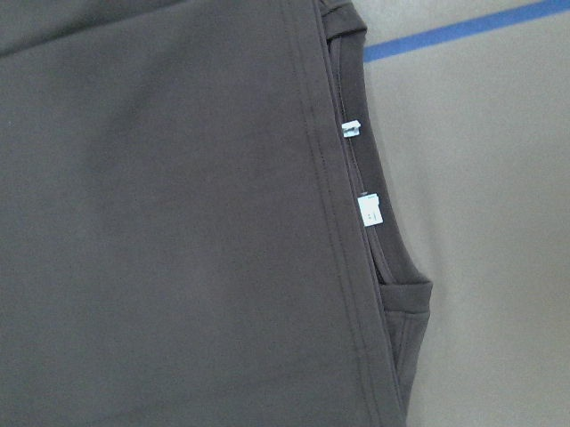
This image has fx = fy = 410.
Depth estimate for the spot at column 161, row 151, please.
Options: 480 mm | 275 mm
275 mm
How much distance lies between the spot at column 58, row 253 and the spot at column 185, row 87, point to point?
Options: 278 mm | 146 mm
146 mm
depth from camera for the spot at column 28, row 98
Options: 282 mm | 88 mm | 158 mm | 505 mm
282 mm
I'd like to know the distance between the spot at column 28, row 98 and the spot at column 265, row 406.
Options: 465 mm | 262 mm
262 mm
What distance separates the spot at column 161, row 151 from the spot at column 207, row 363?
Options: 144 mm | 66 mm
144 mm
depth of the spot at column 265, row 406
Options: 117 mm | 266 mm | 77 mm | 176 mm
266 mm
Where along the depth axis is the spot at column 368, row 217, counting from the camera?
Options: 131 mm | 257 mm
257 mm
